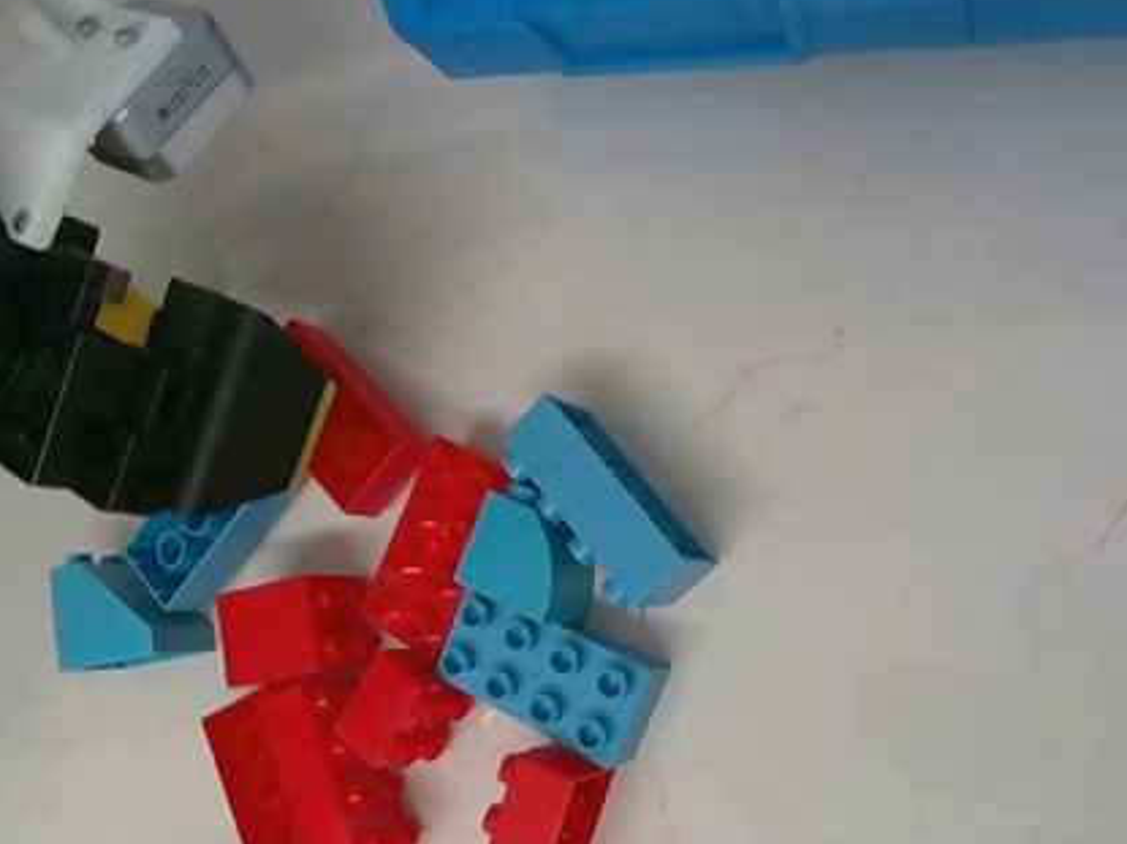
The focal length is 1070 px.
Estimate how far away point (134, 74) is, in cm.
27.0
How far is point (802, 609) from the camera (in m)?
0.298
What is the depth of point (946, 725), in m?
0.280
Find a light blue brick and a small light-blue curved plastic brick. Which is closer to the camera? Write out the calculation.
Light blue brick: pixel (112, 625), depth ≈ 37.5 cm
Small light-blue curved plastic brick: pixel (522, 565), depth ≈ 30.4 cm
Compare the depths: 30.4 < 37.5
Answer: small light-blue curved plastic brick
